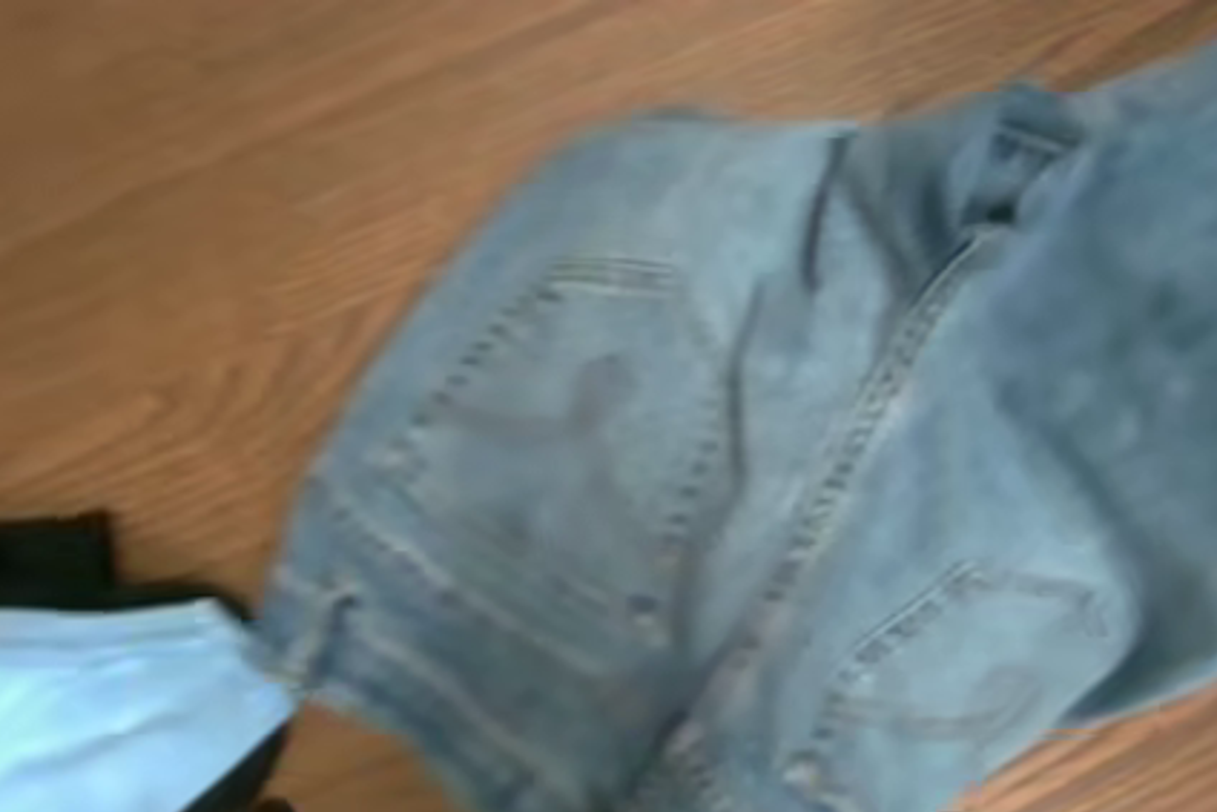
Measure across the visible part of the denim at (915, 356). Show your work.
Real size: about 30.2 cm
Edge pixels: (788, 124), (1112, 715)
Apparent size = sqrt((1112 - 788)^2 + (715 - 124)^2) = 674 px
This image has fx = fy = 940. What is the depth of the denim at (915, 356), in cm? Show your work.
Depth = focal length * real size / apparent size = 940 * 30.2 / 674 = 42.1 cm
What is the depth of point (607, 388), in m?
0.421
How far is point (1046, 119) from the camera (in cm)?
38.9
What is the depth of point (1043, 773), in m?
0.419
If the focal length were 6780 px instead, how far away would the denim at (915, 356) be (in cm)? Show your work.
Depth = focal length * real size / apparent size = 6780 * 30.2 / 674 = 303.8 cm
